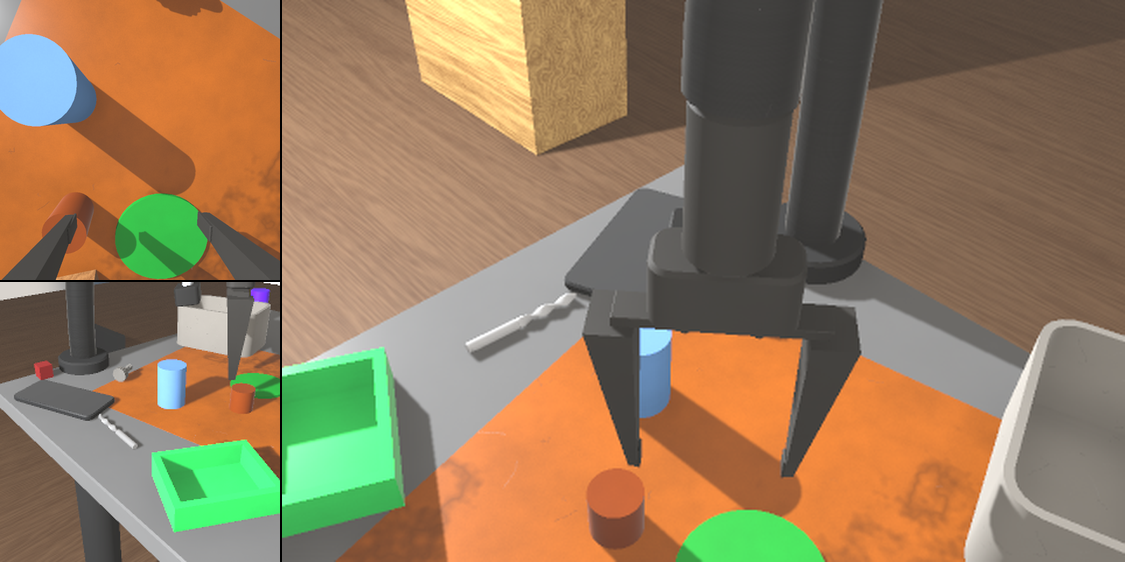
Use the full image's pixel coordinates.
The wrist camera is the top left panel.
Measured against the claw, the coaster lies right.
The approach-axis offset between the TCP and the coaster is 4 cm.
The cylinder at x=71, y=207 sits 5 cm from the gripper's fingertips.
Relative to where the jaws point in the wrist view, the coaster is 4 cm down.
